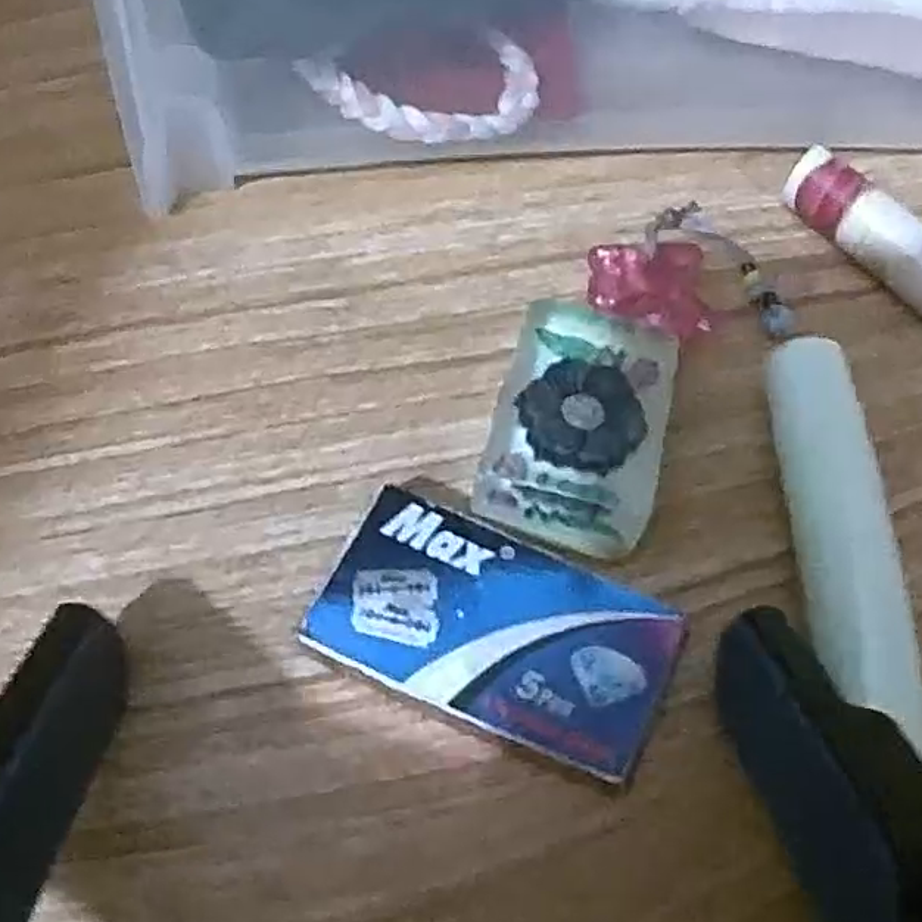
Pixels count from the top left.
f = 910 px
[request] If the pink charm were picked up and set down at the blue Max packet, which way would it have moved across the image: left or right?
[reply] Left.
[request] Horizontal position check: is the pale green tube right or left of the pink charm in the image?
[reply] Right.
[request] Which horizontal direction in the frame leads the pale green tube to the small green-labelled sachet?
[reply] Left.
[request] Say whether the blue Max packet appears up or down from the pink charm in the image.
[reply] Down.
